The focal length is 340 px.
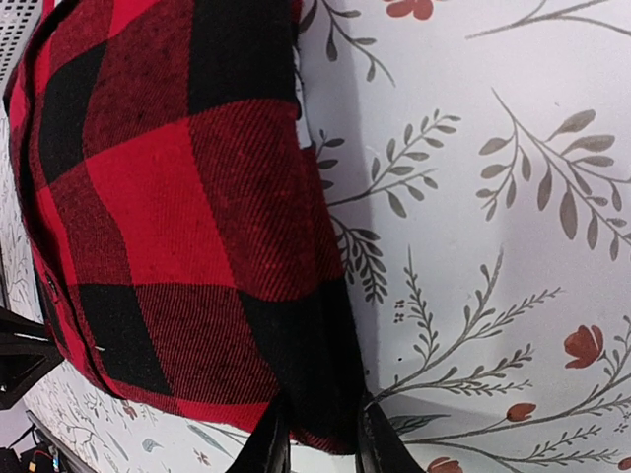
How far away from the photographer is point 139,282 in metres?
0.094

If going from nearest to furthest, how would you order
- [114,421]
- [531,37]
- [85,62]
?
[531,37] < [85,62] < [114,421]

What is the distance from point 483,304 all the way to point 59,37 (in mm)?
175

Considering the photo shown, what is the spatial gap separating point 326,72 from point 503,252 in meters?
0.068

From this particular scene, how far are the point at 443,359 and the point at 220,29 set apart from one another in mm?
99

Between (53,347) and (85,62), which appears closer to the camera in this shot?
(85,62)

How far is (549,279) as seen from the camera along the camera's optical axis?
0.221 feet

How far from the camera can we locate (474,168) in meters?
0.074

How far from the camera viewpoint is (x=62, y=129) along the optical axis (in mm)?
89

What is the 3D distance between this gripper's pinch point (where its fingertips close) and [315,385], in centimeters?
1.8

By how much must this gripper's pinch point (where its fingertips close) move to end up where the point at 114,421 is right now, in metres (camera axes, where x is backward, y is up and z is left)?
(-0.096, -0.084, 0.150)

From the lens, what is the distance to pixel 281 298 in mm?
75

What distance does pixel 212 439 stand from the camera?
132mm

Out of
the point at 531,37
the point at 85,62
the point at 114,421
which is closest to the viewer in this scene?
the point at 531,37

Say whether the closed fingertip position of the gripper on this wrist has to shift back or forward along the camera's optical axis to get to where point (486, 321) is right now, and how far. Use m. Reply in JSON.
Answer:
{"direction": "back", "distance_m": 0.018}

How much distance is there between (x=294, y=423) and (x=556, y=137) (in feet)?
0.331

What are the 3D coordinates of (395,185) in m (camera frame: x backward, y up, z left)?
(-0.084, 0.013, -0.020)

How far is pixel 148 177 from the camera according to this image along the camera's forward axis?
0.080 m

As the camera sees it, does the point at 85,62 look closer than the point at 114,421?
Yes

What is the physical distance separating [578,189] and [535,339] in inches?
1.51

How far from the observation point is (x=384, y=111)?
0.083 m

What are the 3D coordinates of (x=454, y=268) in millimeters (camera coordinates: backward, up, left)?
(-79, -8, -34)

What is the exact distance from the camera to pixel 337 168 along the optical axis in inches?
3.57

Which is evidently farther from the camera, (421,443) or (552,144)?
(421,443)

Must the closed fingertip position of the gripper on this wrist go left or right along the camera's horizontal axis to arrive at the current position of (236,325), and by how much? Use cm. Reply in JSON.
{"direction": "left", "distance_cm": 2.3}

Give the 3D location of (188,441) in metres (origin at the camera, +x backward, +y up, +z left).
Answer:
(-0.143, -0.107, 0.067)

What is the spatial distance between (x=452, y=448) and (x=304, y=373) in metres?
0.053
